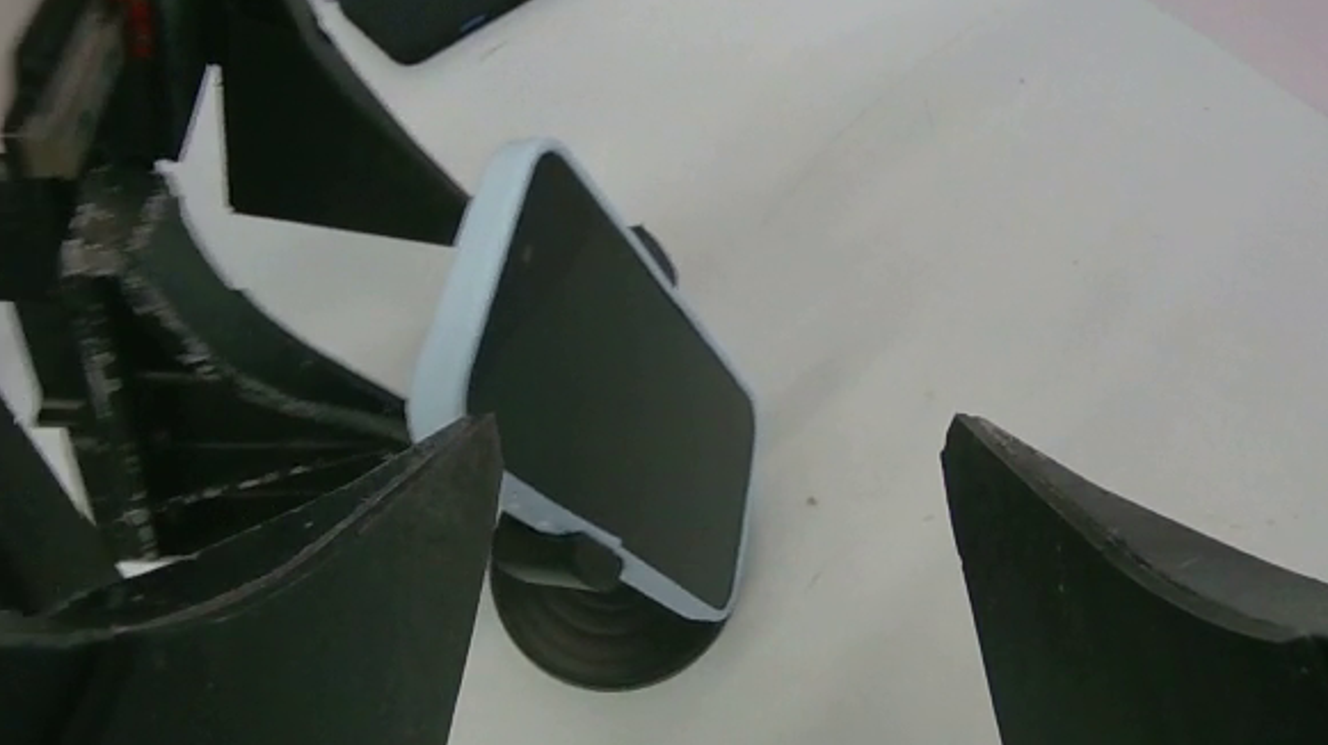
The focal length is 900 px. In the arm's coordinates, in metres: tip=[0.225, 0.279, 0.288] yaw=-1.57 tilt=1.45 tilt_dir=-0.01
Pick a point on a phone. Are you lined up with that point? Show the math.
Phone: pixel (563, 337)
Going straight down, the gripper lands at: (680, 710)
Error right in the picture ≈ -0.032 m
Error up in the picture ≈ 0.037 m
Picture right, in the arm's axes = (cos(yaw), sin(yaw)) = (cos(-1.57), sin(-1.57)) = (0.001, -1.000)
Picture up, in the arm's axes = (-sin(yaw), cos(yaw)) = (1.000, 0.001)
Move = error right * picture right + error up * picture up = -0.032 * (0.001, -1.000) + 0.037 * (1.000, 0.001) = (0.037, 0.032) m
Target = tip + move = (0.225, 0.279) + (0.037, 0.032) = (0.262, 0.311) m
Length of the move = sqrt(0.037^2 + 0.032^2) = 0.049 m
Lined up (within 0.02 m)? 0.049 >= 0.02, so no
